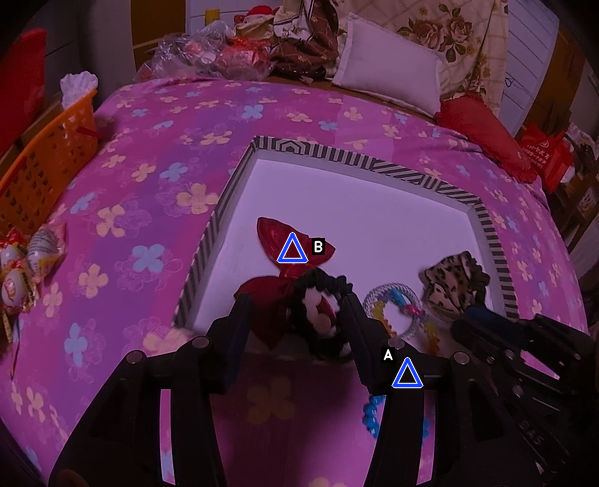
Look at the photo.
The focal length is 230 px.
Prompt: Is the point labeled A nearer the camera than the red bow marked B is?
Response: yes

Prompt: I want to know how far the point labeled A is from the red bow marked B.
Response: 143 millimeters

